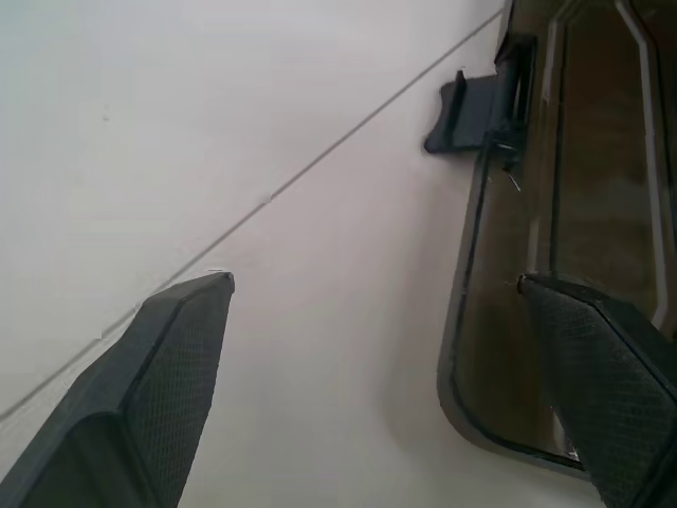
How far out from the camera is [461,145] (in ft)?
0.421

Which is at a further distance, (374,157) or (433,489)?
(374,157)

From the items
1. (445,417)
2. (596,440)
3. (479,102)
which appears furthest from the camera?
(479,102)

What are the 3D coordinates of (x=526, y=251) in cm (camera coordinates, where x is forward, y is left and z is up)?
(10.8, -4.9, 0.1)

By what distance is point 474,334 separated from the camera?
0.315ft

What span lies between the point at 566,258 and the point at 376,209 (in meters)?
0.055

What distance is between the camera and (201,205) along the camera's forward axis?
5.28 inches

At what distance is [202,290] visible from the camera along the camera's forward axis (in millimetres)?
81

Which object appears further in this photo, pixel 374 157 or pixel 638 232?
pixel 374 157

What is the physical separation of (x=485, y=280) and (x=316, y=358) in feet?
0.151

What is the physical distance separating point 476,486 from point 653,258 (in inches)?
2.81

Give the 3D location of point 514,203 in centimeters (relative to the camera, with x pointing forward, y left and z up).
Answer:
(11.4, -4.8, 1.4)

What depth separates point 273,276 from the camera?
120mm

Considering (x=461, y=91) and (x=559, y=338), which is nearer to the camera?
(x=559, y=338)

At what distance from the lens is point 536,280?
9.5 cm

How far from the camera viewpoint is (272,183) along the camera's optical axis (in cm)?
13.8

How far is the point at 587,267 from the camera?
0.105m

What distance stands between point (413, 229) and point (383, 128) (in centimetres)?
4.3

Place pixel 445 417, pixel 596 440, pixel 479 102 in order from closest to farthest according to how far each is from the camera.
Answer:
pixel 596 440
pixel 445 417
pixel 479 102

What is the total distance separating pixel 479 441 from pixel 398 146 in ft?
0.309

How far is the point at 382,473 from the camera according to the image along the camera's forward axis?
0.093m

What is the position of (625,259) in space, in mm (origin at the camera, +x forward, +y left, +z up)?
(105, -73, -1)
